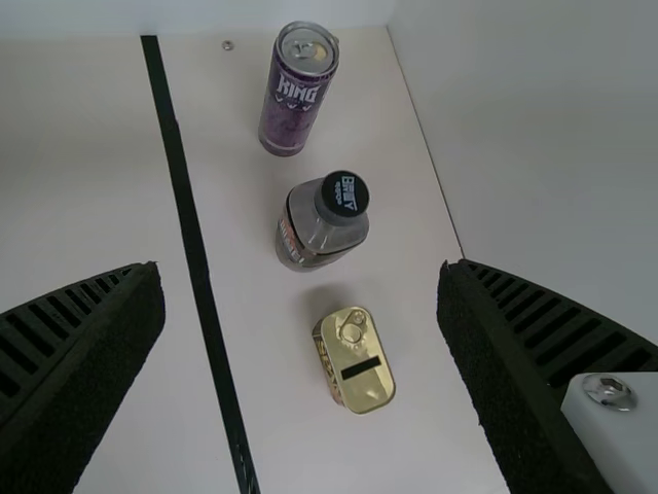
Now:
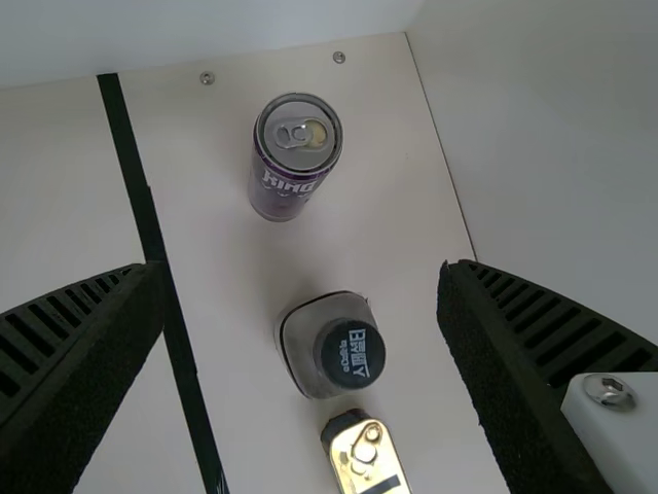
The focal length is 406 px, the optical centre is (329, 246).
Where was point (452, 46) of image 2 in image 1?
[423, 29]
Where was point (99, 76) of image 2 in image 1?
[142, 36]
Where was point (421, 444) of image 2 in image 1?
[399, 349]
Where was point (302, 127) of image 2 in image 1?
[310, 45]
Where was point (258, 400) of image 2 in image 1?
[259, 299]
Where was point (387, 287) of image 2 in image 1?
[370, 217]
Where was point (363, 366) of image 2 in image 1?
[352, 202]
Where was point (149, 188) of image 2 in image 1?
[177, 123]
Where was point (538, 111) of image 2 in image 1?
[485, 62]
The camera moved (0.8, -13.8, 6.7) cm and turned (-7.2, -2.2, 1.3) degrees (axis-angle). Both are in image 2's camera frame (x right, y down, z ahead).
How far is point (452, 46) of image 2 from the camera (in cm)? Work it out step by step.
Match in image 1: (423, 29)
Lens distortion: small
With the camera's turn undone = (423, 29) rotated by (7.2, 2.2, -1.3) degrees = (442, -47)
Shift in y = -47 - 46 = -93 px
Pixels from centre = -47 - 246 = -293 px
Depth = (focal length * move down - pixels from centre * move ahead) / shift = (406 * (-13.8) - (-293) * 6.7) / (-93) = (-5602.8 - (-1963.1)) / (-93) = -3639.7 / (-93) = 39.1 cm
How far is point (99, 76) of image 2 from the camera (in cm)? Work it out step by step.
Match in image 1: (142, 36)
Lens distortion: small
With the camera's turn undone = (142, 36) rotated by (7.2, 2.2, -1.3) degrees = (142, -24)
Shift in y = -24 - 76 = -100 px
Pixels from centre = -24 - 246 = -270 px
Depth = (focal length * move down - pixels from centre * move ahead) / shift = (406 * (-13.8) - (-270) * 6.7) / (-100) = (-5602.8 - (-1809)) / (-100) = -3793.8 / (-100) = 37.9 cm
